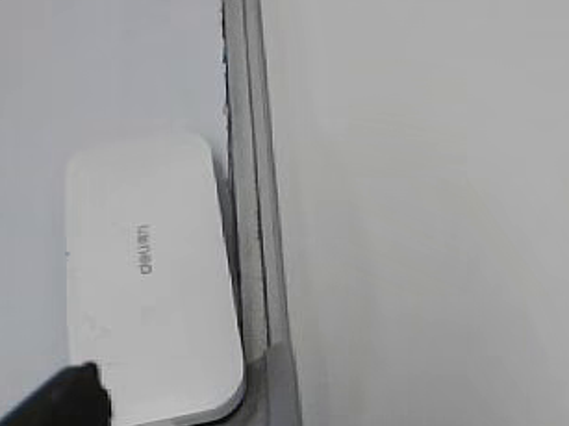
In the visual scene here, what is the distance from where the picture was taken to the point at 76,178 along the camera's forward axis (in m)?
0.36

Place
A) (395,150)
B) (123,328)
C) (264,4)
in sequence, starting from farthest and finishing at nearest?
(264,4), (395,150), (123,328)

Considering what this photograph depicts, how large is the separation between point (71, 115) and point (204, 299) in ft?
0.45

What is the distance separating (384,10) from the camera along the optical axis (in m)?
0.45

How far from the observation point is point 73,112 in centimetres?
41.2

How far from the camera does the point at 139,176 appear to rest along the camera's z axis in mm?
355

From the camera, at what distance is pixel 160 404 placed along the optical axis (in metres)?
0.29

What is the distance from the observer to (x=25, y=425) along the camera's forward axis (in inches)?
3.98

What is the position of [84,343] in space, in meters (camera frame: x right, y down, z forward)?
(-0.066, 0.043, 0.307)

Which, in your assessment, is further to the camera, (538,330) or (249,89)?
(249,89)

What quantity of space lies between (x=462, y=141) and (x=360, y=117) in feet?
0.15

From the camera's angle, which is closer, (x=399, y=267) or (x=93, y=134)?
(x=399, y=267)

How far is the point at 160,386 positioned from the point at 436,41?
22.2cm

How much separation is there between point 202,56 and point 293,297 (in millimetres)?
139

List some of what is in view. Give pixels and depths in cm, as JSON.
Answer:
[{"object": "white table", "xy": [534, 156], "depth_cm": 37.8}]

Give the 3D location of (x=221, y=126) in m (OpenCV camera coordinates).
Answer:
(-0.027, -0.037, 0.395)

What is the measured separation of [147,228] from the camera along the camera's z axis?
33.8 cm

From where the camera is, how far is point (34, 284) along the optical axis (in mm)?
353
